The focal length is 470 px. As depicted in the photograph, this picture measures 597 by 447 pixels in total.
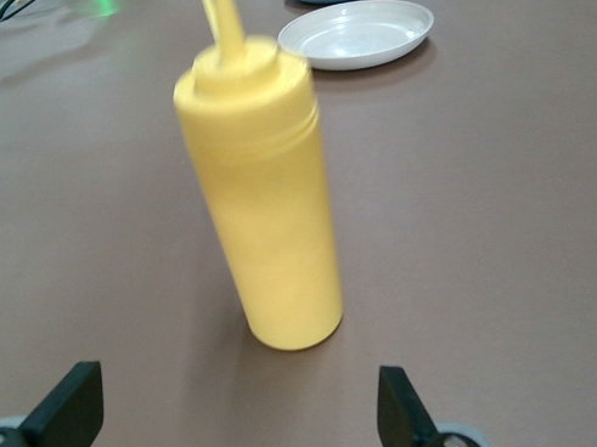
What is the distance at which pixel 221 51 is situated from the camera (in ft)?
0.596

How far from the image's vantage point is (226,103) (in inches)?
6.98

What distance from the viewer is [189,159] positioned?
18.25 inches

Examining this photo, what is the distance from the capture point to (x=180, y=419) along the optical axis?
261 millimetres

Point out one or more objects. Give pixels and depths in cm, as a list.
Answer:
- mustard bottle (257,196): 20.2 cm

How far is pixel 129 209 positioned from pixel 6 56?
0.646m

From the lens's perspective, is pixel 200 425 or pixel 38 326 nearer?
pixel 200 425

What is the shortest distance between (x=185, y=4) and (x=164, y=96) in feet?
1.337

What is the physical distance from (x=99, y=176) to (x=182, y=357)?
254mm

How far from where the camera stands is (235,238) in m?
0.219

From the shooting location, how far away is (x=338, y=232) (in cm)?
35.4

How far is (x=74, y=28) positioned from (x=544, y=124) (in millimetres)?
866

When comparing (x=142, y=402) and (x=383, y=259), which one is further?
(x=383, y=259)

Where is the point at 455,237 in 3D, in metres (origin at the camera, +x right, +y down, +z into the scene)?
(0.108, 0.009, 0.332)

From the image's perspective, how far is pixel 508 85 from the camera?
1.561 feet

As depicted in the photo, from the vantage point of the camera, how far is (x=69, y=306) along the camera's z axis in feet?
1.109

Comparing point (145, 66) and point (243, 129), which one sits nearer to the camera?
point (243, 129)

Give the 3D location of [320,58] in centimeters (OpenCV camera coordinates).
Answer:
(2.5, -19.2, 54.2)
